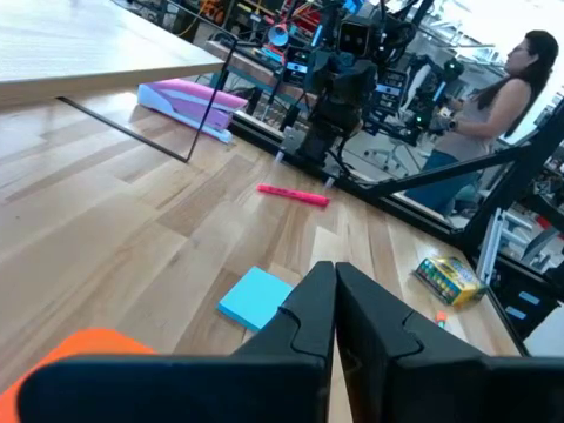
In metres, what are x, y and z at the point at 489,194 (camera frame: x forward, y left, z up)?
(0.716, -0.405, 0.033)

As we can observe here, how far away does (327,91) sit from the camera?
2.097 feet

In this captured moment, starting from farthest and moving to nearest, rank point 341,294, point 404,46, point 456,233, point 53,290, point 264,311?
point 456,233 > point 404,46 > point 264,311 > point 53,290 > point 341,294

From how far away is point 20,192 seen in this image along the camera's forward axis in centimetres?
35.2

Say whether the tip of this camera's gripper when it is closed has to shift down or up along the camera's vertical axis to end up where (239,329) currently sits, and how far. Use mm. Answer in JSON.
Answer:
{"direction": "down", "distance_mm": 79}

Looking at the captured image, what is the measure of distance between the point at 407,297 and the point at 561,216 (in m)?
0.53

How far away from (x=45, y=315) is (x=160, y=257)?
0.11 meters

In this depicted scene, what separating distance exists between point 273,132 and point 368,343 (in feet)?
2.48

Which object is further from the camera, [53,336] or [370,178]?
[370,178]

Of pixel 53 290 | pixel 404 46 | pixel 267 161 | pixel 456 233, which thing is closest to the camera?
pixel 53 290

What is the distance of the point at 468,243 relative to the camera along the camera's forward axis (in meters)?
0.75

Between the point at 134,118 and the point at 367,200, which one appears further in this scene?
the point at 367,200

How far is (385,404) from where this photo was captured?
2.50 inches

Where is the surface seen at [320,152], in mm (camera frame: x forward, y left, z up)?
(740, -75, 115)

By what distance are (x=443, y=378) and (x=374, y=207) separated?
724 mm

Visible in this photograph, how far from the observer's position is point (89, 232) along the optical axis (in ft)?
1.13

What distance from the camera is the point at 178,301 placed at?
0.32 meters

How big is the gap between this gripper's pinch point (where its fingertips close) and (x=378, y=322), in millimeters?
40

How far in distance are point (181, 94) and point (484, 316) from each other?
0.60 metres

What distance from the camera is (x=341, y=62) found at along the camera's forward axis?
0.58 m

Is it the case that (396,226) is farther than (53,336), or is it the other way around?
(396,226)

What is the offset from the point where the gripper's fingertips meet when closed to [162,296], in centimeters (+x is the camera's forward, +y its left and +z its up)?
(20.9, 11.4, -5.0)

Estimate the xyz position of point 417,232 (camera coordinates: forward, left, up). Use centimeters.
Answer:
(73.9, -27.0, -4.1)

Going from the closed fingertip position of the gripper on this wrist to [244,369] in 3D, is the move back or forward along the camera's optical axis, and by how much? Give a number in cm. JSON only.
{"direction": "back", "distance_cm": 7.4}

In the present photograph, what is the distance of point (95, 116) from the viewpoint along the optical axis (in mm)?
548

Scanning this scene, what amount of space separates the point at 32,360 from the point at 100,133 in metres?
0.35

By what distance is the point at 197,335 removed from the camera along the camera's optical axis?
29.8 centimetres
